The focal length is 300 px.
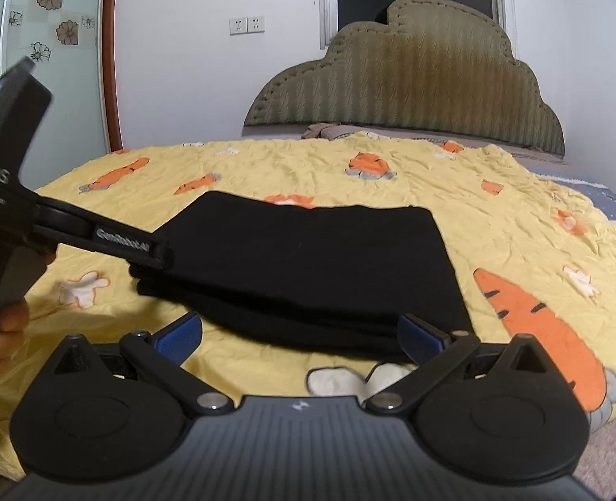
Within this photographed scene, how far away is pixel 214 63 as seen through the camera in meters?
1.20

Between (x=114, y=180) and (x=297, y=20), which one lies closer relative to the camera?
(x=114, y=180)

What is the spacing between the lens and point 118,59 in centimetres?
109.2

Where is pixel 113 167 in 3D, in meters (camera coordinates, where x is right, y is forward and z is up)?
(-0.509, 0.634, 0.216)

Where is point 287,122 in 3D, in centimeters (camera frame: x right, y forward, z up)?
(-9.9, 134.8, 62.3)

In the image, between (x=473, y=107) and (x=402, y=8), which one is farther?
(x=473, y=107)

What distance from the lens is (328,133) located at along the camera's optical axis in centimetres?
119.8

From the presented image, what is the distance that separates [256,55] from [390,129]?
0.76 metres

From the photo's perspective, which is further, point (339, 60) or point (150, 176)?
point (339, 60)

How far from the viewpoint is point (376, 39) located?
1.14 meters

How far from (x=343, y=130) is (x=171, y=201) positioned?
3.014 ft

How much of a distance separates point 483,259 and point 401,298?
0.17 meters

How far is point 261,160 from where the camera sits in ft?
2.01

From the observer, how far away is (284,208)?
13.59 inches

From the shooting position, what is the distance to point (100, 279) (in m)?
0.26

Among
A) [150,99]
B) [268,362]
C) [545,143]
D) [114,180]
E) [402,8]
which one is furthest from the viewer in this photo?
[545,143]

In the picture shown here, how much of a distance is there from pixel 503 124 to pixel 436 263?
66.29 inches

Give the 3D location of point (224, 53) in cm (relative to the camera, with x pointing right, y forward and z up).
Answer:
(-40.5, 117.7, 96.0)

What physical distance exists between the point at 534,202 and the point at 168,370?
2.090 feet

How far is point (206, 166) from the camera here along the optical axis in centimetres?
59.1

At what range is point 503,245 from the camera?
0.33 m

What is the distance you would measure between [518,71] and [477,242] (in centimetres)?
170.8

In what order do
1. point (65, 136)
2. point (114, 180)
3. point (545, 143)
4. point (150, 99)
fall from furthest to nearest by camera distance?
point (545, 143), point (150, 99), point (65, 136), point (114, 180)
